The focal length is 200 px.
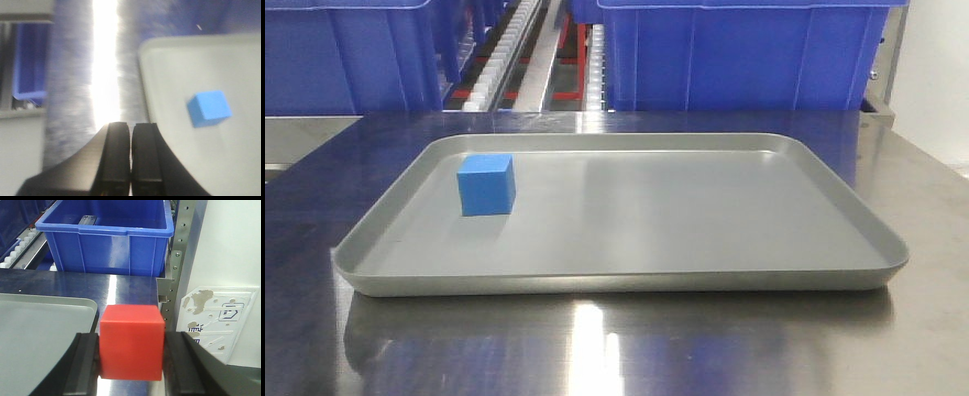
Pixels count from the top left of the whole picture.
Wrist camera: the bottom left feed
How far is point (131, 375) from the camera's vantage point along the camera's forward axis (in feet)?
0.355

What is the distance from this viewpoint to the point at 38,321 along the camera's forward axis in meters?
0.405

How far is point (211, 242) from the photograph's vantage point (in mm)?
728

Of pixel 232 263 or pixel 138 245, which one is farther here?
pixel 232 263

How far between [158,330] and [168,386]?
0.026 metres

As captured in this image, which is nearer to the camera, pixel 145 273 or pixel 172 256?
pixel 145 273

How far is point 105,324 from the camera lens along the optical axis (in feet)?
0.332

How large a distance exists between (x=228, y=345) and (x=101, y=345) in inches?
40.38

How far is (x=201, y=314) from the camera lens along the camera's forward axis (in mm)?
876

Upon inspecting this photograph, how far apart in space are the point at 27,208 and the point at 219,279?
2.677 feet

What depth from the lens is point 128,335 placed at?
103mm

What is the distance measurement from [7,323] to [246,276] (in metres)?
0.800

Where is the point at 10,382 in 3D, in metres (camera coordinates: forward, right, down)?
(0.304, -0.180, 0.137)

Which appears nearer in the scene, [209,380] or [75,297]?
[209,380]

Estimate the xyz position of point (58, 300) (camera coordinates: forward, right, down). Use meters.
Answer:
(0.447, -0.160, 0.021)

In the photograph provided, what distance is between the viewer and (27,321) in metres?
0.404

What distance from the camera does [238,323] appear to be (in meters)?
0.909
